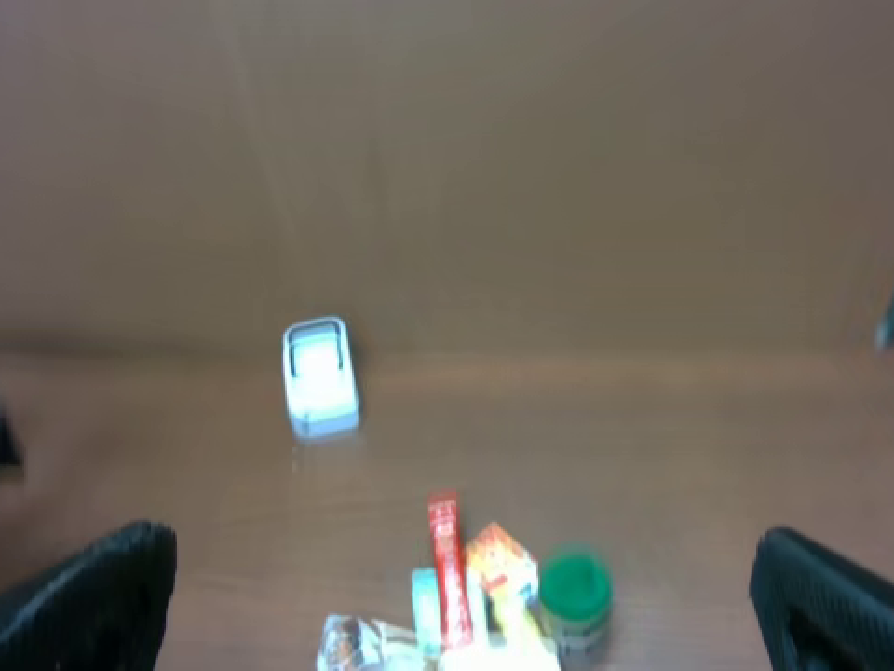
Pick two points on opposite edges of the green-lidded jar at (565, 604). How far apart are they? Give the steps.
Actual span ≈ 5.8 cm
Endpoints: (541, 604), (609, 604)
Apparent span = 609 - 541 = 68 px
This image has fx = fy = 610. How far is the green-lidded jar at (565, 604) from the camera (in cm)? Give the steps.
Depth = focal length × actual span / apparent span = 610 × 5.8 / 68 = 52.0 cm
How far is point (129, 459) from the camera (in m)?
0.830
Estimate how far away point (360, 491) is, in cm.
73.9
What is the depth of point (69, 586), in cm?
7.1
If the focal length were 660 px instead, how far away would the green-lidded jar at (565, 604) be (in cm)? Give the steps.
Depth = focal length × actual span / apparent span = 660 × 5.8 / 68 = 56.3 cm
